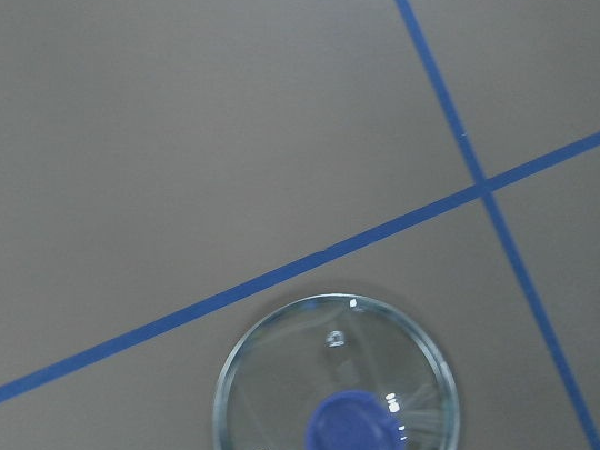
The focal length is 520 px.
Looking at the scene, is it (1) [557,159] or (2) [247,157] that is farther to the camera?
(1) [557,159]

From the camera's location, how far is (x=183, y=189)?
0.370m

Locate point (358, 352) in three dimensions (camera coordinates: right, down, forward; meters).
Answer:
(0.043, 0.094, 0.382)

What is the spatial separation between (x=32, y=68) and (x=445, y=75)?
1.003 ft

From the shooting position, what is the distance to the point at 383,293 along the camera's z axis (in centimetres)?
38.8

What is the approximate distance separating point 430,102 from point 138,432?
0.323 m

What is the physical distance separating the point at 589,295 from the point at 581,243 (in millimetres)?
40

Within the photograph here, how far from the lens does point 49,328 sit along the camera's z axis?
0.352 m

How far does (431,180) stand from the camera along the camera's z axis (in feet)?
1.303

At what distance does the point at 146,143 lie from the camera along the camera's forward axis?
0.367 metres

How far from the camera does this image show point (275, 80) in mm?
383

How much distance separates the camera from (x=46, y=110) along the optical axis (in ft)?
1.174

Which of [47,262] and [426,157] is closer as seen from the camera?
[47,262]

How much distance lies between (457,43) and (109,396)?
1.207ft

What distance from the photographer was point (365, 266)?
0.386m

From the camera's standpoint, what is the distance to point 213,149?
374mm

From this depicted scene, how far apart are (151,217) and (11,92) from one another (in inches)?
5.18

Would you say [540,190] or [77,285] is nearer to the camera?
[77,285]

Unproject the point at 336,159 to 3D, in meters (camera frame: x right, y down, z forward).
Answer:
(0.027, -0.049, 0.387)

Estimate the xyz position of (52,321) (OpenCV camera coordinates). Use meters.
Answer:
(-0.171, 0.067, 0.352)

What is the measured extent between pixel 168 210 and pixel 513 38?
301 millimetres
